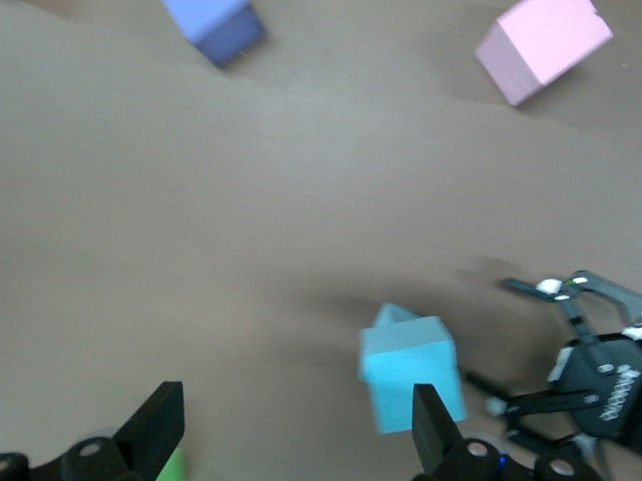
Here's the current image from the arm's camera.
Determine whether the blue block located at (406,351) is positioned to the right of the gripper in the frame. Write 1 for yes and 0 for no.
1
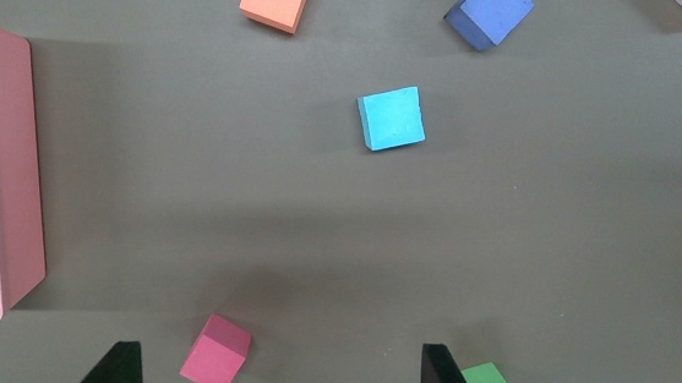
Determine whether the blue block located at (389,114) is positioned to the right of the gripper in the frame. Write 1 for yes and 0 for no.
1
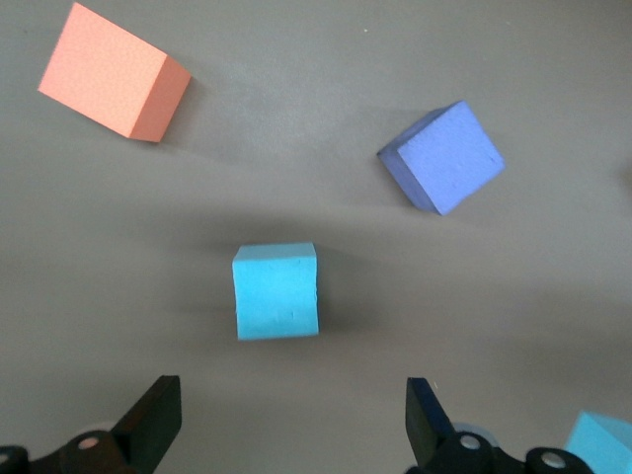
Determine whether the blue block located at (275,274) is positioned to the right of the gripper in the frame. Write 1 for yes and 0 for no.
0
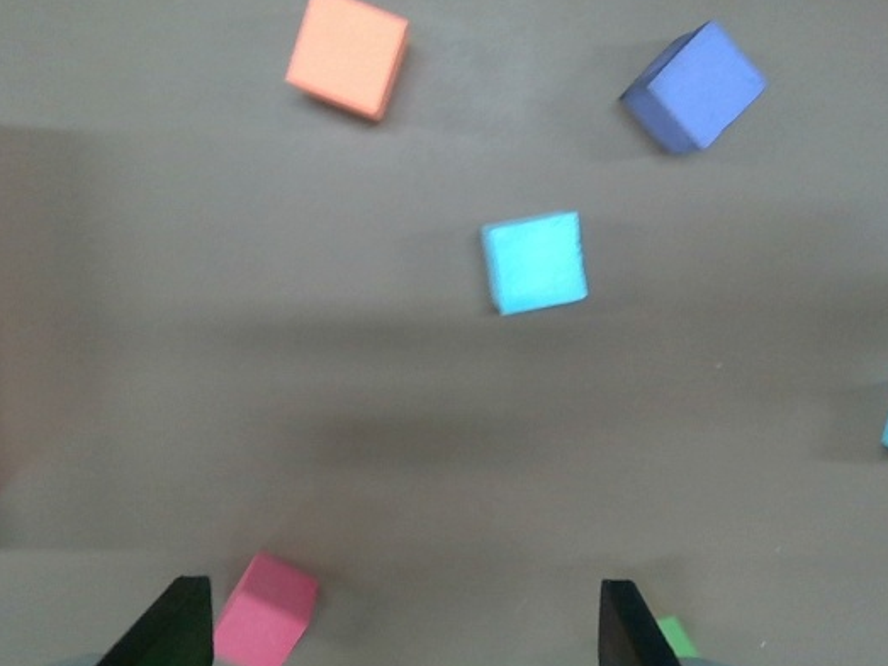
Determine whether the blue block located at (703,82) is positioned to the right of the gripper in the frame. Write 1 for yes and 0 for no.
1
